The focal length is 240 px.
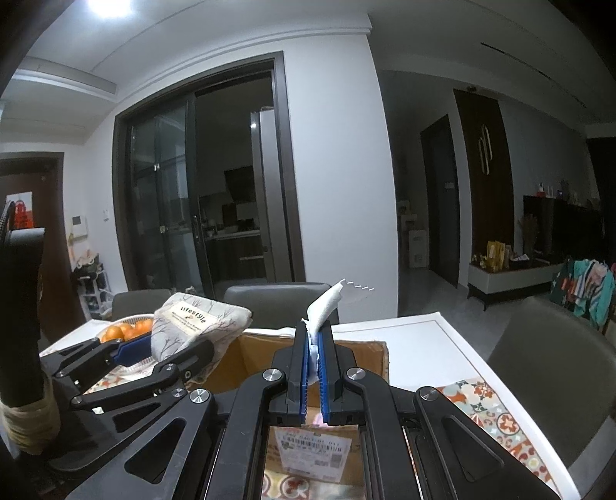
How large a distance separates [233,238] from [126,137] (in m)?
2.205

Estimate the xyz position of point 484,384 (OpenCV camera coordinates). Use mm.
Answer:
(329, 227, 319)

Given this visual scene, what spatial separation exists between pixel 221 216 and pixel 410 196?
304.4 cm

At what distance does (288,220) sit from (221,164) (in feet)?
8.716

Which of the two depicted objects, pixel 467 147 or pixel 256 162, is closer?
pixel 256 162

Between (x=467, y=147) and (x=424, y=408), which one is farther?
(x=467, y=147)

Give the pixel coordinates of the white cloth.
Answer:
[325,307]

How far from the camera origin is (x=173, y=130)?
140.2 centimetres

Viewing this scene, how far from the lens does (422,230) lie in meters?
3.279

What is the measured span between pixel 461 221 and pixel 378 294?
161.6 cm

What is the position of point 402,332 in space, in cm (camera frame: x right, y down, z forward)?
(23.6, 17.4, 56.6)

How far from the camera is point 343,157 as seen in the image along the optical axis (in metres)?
1.295

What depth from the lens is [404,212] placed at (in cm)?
347.3

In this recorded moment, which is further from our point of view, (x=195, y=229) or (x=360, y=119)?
(x=195, y=229)

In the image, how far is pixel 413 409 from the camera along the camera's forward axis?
0.064 meters

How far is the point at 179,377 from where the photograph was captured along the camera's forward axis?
105 millimetres

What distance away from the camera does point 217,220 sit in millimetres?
3695

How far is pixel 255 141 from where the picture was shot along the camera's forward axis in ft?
5.091
